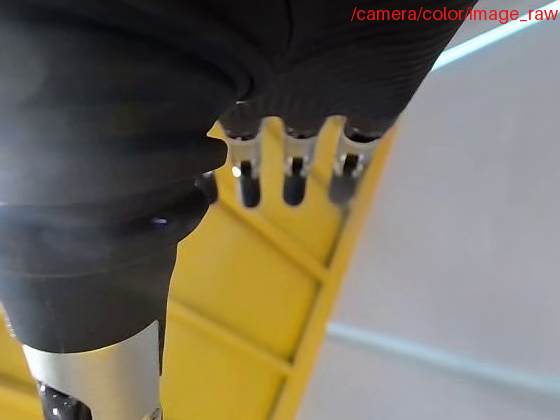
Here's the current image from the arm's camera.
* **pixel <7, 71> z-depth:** 1.4 inches.
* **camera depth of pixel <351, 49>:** 2.5 inches.
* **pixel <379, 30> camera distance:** 2.3 inches.
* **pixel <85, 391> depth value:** 2.5 inches.
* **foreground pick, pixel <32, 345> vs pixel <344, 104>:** Pixel <32, 345>.
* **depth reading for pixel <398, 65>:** 2.8 inches.
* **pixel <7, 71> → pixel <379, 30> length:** 2.3 inches.
